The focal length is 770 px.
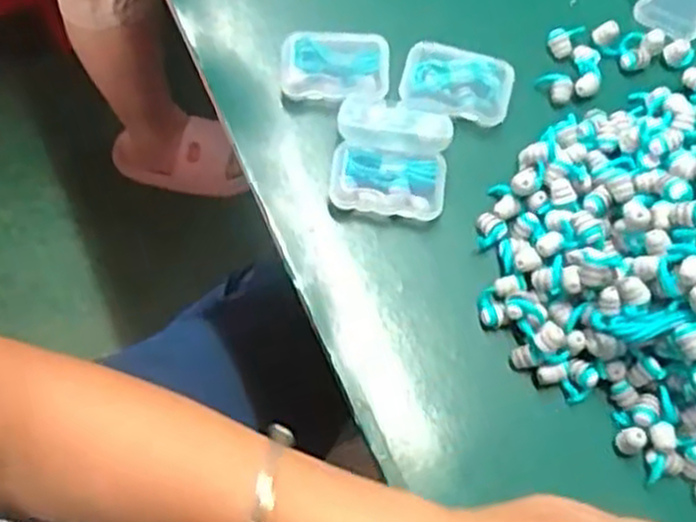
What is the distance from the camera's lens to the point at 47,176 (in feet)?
3.75

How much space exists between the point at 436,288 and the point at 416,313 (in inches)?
0.64

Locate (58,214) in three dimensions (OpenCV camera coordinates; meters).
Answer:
(-0.432, -0.070, 1.128)

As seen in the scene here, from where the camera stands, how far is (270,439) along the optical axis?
320 mm

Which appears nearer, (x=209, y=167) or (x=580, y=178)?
(x=580, y=178)

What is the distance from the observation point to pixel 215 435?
12.31 inches

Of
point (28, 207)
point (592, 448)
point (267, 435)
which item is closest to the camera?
point (267, 435)

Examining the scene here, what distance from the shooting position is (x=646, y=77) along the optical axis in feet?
1.41

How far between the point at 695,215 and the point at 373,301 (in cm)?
14.2

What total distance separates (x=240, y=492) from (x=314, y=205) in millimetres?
150

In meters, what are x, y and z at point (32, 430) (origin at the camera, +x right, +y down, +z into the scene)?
(-0.126, 0.068, 0.297)

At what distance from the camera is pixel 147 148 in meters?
1.11

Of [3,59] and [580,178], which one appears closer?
[580,178]

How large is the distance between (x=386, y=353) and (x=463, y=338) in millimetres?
37

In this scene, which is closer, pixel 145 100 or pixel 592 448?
pixel 592 448

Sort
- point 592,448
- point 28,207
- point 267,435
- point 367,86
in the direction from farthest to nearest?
point 28,207, point 367,86, point 592,448, point 267,435

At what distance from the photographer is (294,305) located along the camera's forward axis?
565 mm

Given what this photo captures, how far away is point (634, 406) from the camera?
0.36 metres

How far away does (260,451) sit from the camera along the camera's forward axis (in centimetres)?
30.9

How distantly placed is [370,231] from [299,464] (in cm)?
12.8

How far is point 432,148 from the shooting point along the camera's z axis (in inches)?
15.02

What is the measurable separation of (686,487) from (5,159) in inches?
42.19

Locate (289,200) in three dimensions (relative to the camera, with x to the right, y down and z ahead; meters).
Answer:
(-0.030, -0.030, 0.386)
